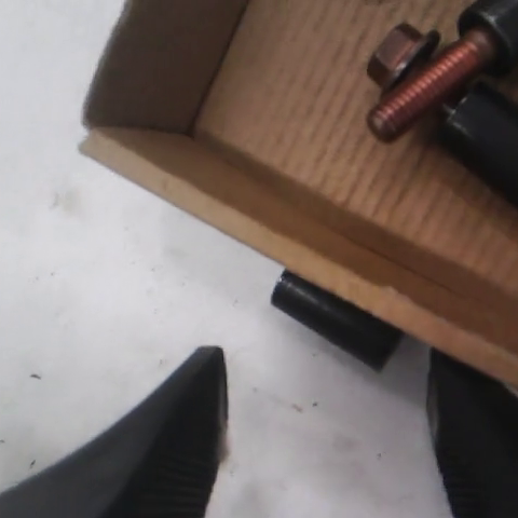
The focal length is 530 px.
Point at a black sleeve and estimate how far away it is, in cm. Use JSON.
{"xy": [336, 317], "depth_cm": 13.1}
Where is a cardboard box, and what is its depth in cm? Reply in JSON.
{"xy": [340, 253], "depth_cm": 12.0}
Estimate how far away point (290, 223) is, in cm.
12.4
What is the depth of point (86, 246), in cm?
16.1
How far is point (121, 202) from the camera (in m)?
0.16
